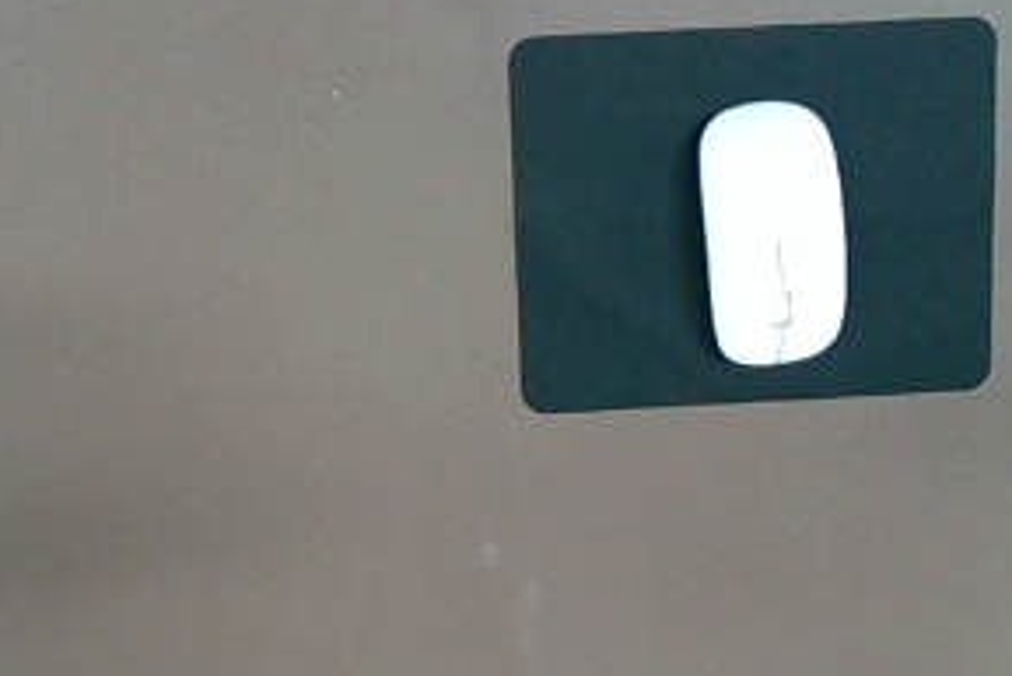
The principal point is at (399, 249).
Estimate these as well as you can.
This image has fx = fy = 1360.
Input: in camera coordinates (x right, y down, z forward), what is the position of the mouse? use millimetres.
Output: (158, -13, 571)
